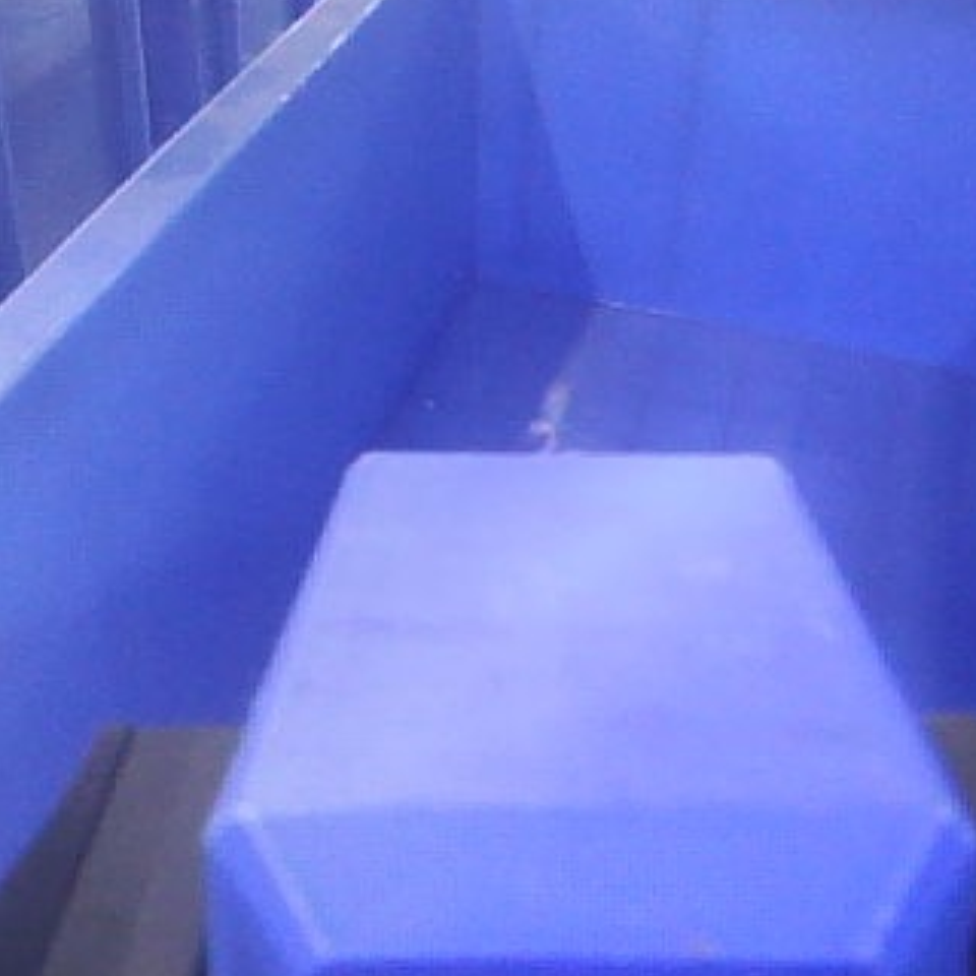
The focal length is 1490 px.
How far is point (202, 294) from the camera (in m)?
0.39
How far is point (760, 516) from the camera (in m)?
0.11
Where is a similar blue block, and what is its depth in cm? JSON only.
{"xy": [565, 681], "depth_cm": 8.7}
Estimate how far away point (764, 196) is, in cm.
59.9
